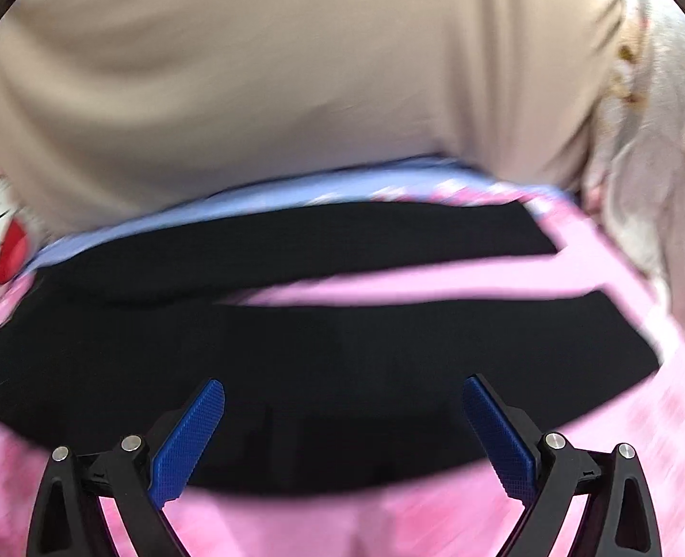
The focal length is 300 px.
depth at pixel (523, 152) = 14.9 inches.
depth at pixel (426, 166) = 18.4 inches.
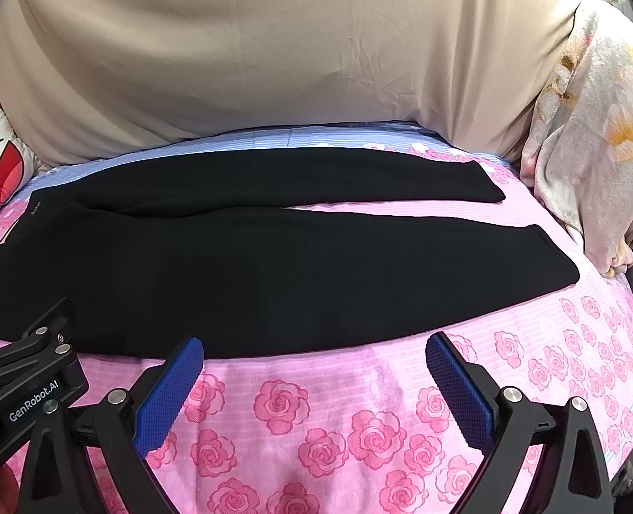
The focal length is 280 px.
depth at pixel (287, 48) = 12.9 inches.
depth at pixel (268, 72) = 14.1 inches.
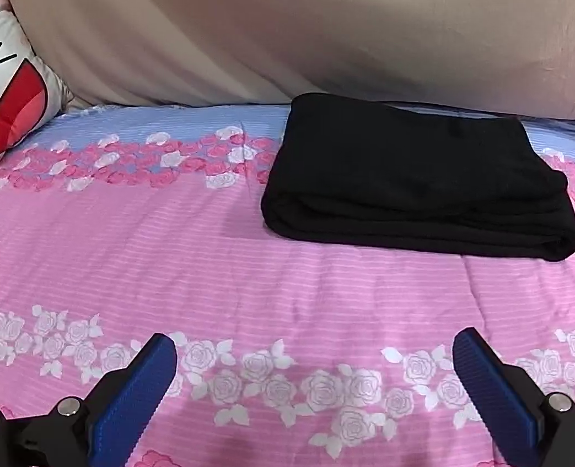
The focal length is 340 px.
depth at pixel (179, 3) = 13.6 inches.
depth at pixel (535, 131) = 16.6 inches.
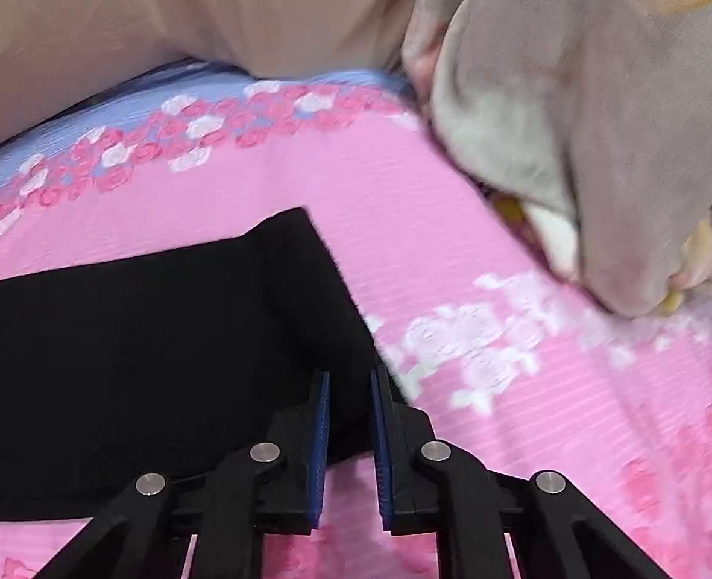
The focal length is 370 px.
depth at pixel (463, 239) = 8.5 inches.
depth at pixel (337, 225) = 8.7 inches.
